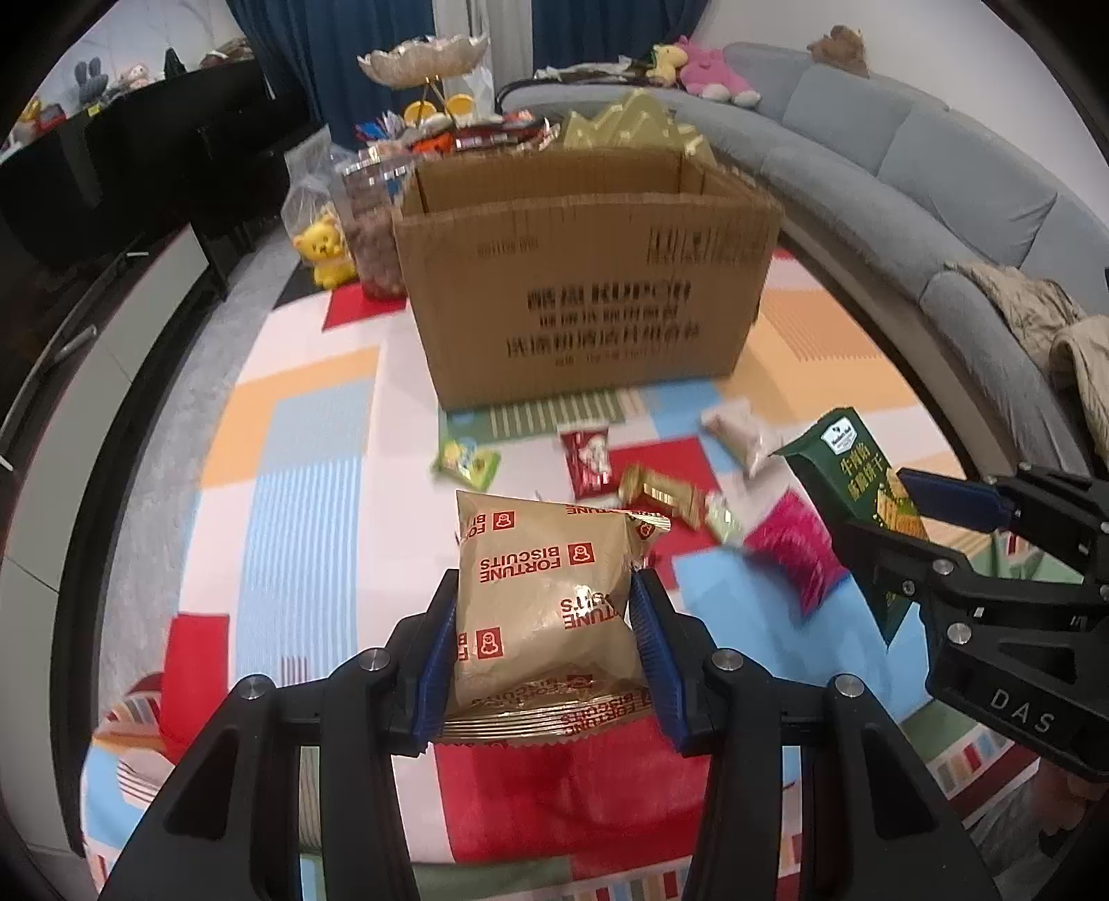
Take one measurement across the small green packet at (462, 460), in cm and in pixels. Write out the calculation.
Physical size ≈ 4.0 cm
Edges: (439, 451), (495, 474)
Size in the image = √((495 - 439)² + (474 - 451)²) = 61 px
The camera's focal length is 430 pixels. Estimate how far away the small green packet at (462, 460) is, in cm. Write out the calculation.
Depth = focal length × physical size / size in the image = 430 × 4.0 / 61 = 28.2 cm
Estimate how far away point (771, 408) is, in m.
0.31
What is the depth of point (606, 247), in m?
0.21
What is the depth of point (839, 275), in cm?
87.5
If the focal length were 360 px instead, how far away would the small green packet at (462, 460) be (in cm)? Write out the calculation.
Depth = focal length × physical size / size in the image = 360 × 4.0 / 61 = 23.6 cm
